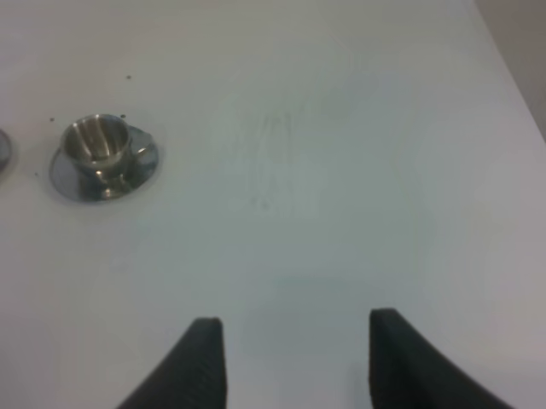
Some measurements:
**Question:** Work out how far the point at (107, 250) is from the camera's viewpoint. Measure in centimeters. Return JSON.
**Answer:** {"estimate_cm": 43.6}

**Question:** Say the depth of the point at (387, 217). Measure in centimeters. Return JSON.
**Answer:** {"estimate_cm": 46.3}

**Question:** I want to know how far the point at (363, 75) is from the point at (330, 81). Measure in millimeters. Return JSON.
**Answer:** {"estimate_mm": 38}

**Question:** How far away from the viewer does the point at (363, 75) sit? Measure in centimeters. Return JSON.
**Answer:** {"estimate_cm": 58.1}

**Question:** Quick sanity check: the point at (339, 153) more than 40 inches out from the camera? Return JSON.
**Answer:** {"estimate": false}

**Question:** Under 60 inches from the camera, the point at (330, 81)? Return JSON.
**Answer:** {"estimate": true}

